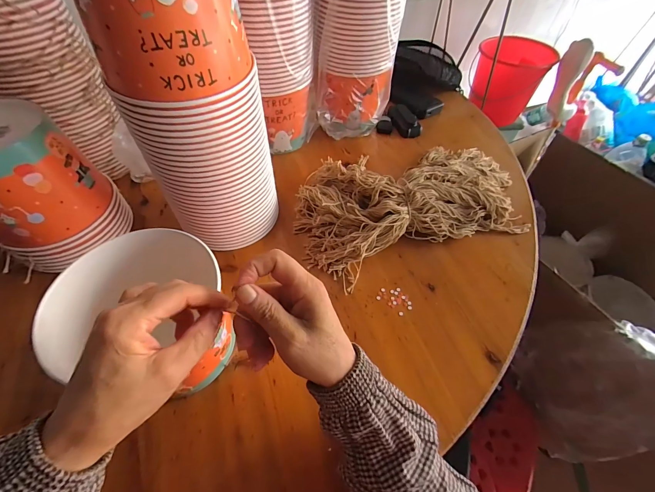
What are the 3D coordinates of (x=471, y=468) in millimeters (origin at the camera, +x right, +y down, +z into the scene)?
(258, 399, 545)

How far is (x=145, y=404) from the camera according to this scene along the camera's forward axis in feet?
0.618

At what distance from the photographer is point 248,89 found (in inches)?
15.03

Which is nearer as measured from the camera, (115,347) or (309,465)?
(115,347)

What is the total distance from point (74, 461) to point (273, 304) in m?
0.141

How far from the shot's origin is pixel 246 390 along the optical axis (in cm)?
36.1

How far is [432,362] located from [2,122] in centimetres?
61.6

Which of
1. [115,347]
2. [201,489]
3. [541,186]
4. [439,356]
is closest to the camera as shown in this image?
[115,347]

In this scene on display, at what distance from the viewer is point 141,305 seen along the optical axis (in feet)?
0.647

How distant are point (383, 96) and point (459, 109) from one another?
24.8cm

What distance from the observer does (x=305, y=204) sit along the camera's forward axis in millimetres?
504

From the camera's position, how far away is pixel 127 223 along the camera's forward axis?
506 millimetres

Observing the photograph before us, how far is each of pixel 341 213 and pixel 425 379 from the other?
0.858 feet

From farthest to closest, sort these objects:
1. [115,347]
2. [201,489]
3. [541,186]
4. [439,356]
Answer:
[541,186]
[439,356]
[201,489]
[115,347]

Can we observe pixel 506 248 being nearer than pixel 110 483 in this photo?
No

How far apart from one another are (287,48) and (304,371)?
0.471m

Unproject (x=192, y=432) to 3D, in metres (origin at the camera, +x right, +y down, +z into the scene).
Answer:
(-0.151, 0.208, 0.338)

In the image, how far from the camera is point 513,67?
128.4cm

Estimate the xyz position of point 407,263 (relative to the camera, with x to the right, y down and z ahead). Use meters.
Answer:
(0.126, 0.028, 0.479)

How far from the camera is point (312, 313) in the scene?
0.747 feet

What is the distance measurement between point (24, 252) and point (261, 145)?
36.4 centimetres

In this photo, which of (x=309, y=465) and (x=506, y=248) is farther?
(x=506, y=248)

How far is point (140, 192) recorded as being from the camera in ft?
1.862
